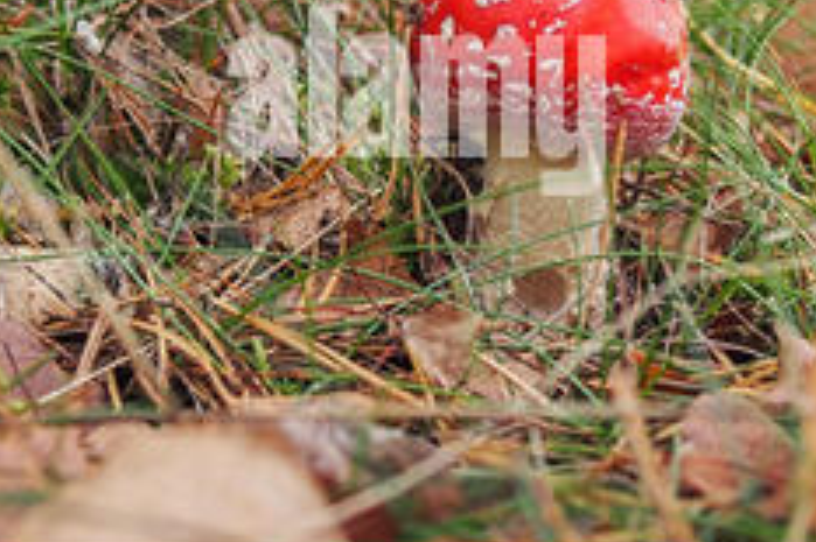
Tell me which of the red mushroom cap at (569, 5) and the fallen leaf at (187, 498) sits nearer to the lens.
the fallen leaf
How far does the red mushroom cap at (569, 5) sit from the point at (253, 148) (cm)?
~10.1 cm
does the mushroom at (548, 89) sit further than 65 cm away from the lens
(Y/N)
N
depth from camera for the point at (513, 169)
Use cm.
~38.6 cm
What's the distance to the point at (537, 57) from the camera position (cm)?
~35.2 cm
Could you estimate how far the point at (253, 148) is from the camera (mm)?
~397 mm
